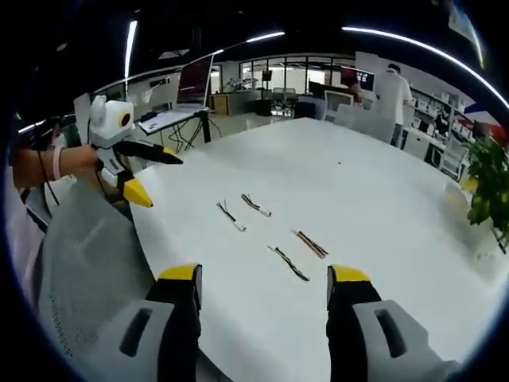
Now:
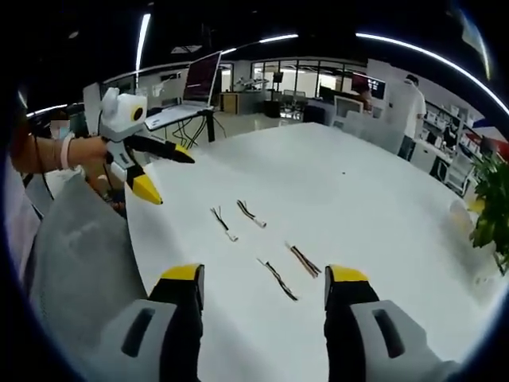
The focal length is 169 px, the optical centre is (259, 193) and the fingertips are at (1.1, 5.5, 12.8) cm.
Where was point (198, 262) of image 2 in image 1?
[199, 259]
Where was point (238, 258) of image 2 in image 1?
[247, 246]
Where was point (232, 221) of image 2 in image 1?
[239, 213]
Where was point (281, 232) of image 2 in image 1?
[287, 220]
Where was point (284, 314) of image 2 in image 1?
[297, 295]
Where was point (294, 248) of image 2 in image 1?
[300, 233]
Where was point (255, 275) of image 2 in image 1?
[265, 261]
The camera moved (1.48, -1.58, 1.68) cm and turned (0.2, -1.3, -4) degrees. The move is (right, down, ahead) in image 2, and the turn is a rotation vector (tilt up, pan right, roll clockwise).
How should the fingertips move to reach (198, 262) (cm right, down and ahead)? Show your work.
In image 1: (199, 259)
Lens distortion: too large to triangulate
Depth ≈ 24.5 cm
Right of the camera ≈ -10.0 cm
Down from the camera ≈ 11.2 cm
From the fingertips = (right, down, depth) − fingertips = (-10.0, 11.2, 24.5) − (1.1, 5.5, 12.8) = (-11.1, 5.7, 11.7) cm
Between the fingers? no
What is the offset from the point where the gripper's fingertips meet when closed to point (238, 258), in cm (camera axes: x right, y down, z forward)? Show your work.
In image 1: (247, 246)
Lens distortion: too large to triangulate
Depth ≈ 25.8 cm
Right of the camera ≈ -3.4 cm
Down from the camera ≈ 10.5 cm
From the fingertips = (right, down, depth) − fingertips = (-3.4, 10.5, 25.8) − (1.1, 5.5, 12.8) = (-4.5, 5.0, 13.0) cm
Between the fingers? no
